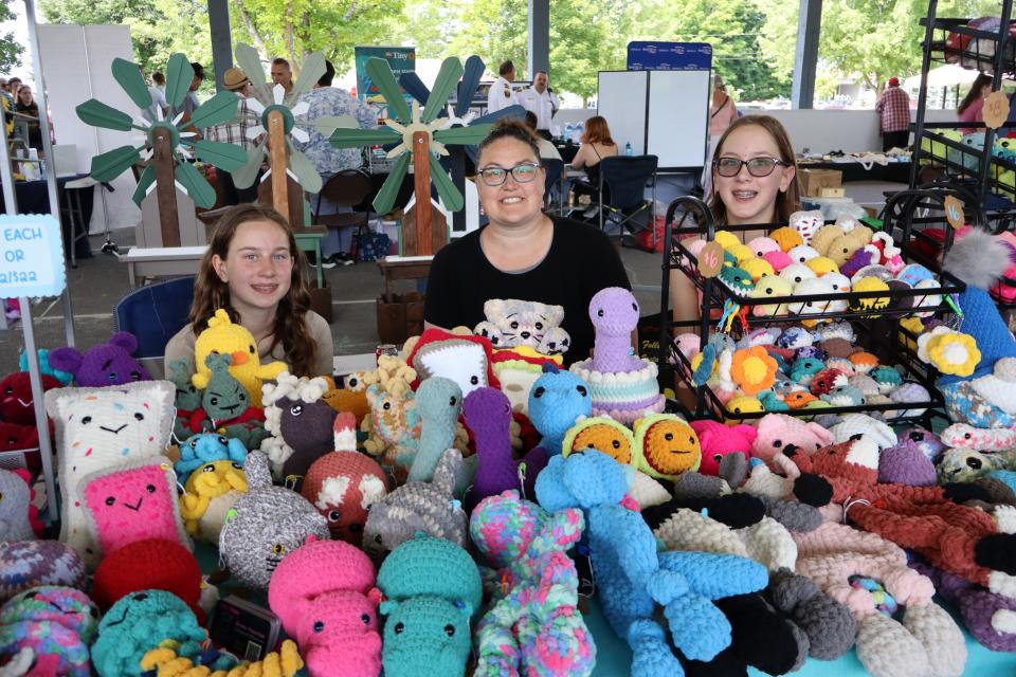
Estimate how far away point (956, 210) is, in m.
1.235
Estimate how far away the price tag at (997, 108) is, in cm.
189.6
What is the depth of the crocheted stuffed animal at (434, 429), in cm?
94.1
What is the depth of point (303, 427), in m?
1.041
